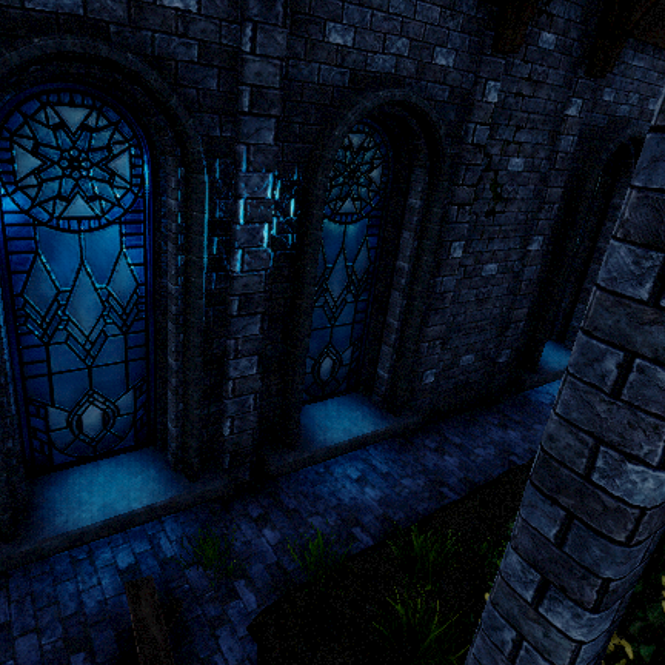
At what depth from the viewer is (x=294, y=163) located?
4.79 m

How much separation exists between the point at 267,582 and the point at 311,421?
6.81 ft

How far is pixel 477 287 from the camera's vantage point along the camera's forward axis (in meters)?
7.41

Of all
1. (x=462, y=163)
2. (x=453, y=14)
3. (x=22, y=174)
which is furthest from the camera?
(x=462, y=163)

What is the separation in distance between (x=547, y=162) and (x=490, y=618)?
6.37 metres

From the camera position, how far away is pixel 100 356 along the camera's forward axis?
481 centimetres

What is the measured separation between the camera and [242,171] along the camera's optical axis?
4.43m

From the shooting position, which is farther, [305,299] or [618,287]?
[305,299]

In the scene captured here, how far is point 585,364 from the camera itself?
83.8 inches

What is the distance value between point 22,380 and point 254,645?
10.5ft

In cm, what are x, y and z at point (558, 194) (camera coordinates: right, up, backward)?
(337, 209, -756)

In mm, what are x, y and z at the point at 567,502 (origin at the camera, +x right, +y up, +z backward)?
(1030, -748, -2286)

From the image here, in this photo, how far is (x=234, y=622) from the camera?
4.62 m

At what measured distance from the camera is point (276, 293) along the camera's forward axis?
5286 mm

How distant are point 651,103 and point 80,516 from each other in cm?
1005

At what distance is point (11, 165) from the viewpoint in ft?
12.3

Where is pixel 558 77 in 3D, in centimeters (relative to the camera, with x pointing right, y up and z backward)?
(297, 340, -661)

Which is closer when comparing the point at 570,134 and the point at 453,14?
the point at 453,14

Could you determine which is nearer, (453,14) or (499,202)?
(453,14)

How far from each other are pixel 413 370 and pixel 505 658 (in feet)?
15.5

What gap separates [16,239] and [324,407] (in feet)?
14.0

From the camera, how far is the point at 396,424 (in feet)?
22.7

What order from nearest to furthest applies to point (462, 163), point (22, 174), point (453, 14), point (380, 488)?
1. point (22, 174)
2. point (453, 14)
3. point (462, 163)
4. point (380, 488)
